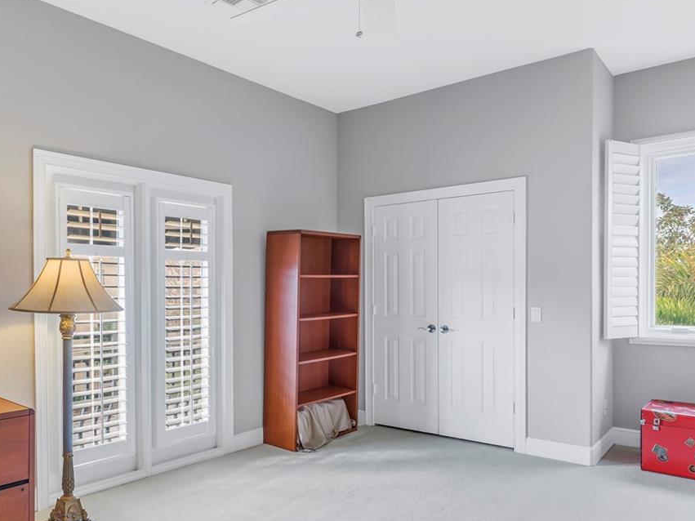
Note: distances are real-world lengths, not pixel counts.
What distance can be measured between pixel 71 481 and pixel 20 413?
57cm

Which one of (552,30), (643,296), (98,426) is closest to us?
(98,426)

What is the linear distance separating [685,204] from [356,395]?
280 cm

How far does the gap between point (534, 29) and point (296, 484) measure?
3.22m

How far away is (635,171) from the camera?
498 cm

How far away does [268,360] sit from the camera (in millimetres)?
4666

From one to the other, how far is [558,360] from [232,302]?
237 centimetres

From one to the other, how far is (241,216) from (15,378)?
2.11m

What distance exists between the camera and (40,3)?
3242 mm

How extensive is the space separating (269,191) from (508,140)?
1814 millimetres

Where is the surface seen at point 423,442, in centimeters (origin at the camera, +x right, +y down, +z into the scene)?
(58, 147, 489)

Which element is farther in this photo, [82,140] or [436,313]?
[436,313]

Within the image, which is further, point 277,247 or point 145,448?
point 277,247

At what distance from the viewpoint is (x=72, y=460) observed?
2885 millimetres

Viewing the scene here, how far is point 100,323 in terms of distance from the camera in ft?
10.9

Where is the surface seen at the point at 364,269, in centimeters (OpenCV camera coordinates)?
(12, 10, 557)

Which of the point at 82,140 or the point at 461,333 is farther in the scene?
the point at 461,333

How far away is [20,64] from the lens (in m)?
3.11

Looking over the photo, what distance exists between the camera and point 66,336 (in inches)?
110

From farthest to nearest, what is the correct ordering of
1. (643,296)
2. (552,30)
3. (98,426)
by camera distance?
(643,296) > (552,30) > (98,426)

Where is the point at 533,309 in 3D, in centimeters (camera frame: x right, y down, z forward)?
(131, 38, 474)

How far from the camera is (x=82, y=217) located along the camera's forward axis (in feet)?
11.0

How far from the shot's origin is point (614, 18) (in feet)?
13.6
